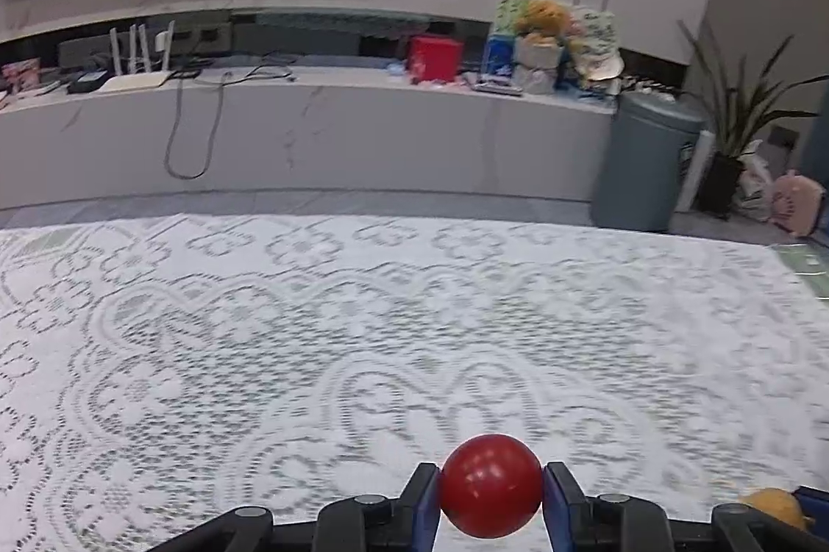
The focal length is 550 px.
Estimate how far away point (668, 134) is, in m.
1.349
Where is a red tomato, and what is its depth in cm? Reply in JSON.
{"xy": [492, 480], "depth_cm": 14.2}
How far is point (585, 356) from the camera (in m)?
0.370
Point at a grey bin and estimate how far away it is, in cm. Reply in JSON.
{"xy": [655, 131], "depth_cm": 135.4}
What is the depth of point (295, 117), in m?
1.294
